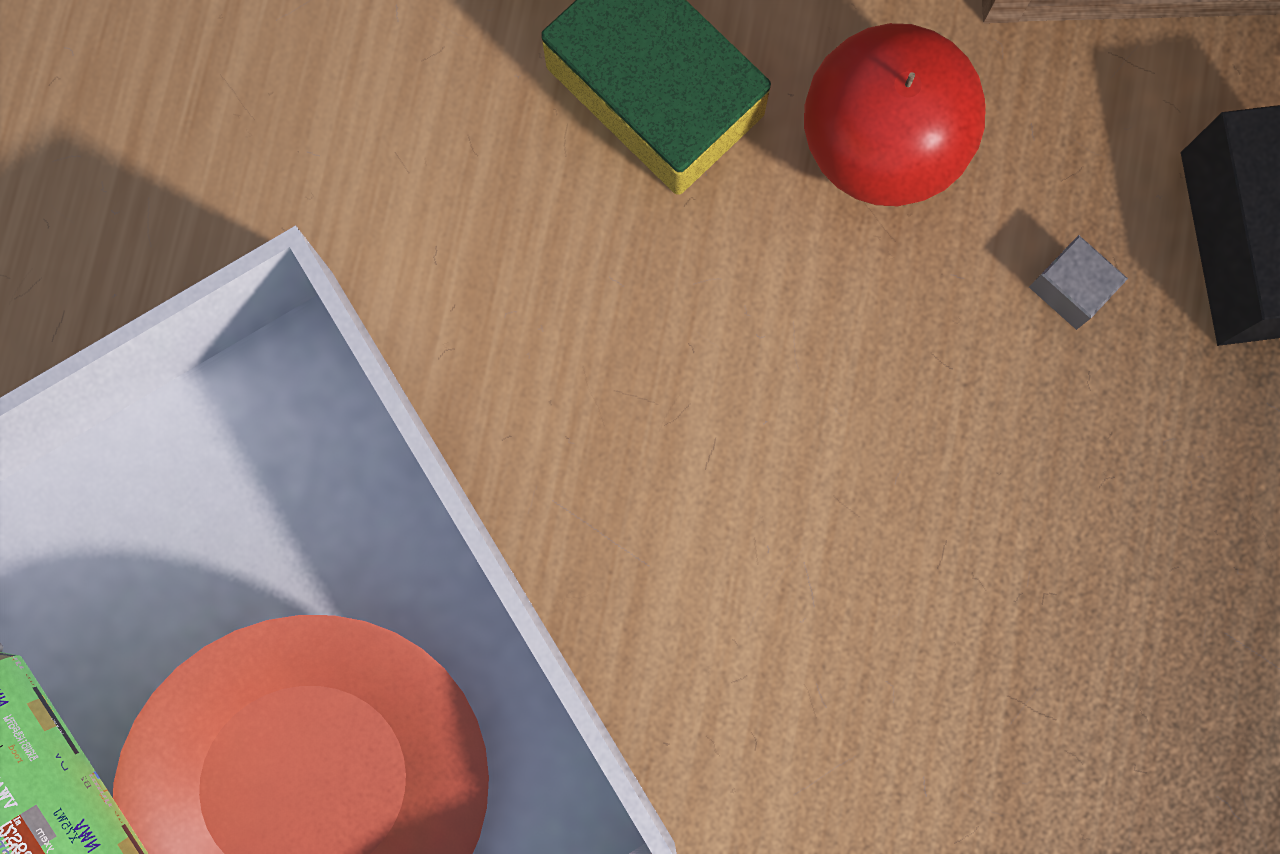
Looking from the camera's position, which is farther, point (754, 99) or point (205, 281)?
point (754, 99)

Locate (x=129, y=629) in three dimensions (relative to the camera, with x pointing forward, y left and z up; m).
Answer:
(0.677, 0.226, -0.090)

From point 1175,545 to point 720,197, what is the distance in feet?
0.851

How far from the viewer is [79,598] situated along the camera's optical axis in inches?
26.76

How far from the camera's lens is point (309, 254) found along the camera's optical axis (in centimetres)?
63.0

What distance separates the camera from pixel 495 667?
67.4cm

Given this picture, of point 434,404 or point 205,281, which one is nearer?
point 205,281

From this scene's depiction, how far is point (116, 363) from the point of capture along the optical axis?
639mm

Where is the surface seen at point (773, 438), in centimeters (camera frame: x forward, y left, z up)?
(69.3, -6.1, -0.5)

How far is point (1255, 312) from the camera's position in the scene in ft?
2.143

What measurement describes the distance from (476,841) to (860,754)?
171 millimetres

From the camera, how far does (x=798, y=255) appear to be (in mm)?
707

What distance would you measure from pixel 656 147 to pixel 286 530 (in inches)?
9.34

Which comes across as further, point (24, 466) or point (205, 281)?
point (24, 466)

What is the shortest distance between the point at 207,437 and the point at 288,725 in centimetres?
14.0

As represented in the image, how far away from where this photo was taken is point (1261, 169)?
2.155ft

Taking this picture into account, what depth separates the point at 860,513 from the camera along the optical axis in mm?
688
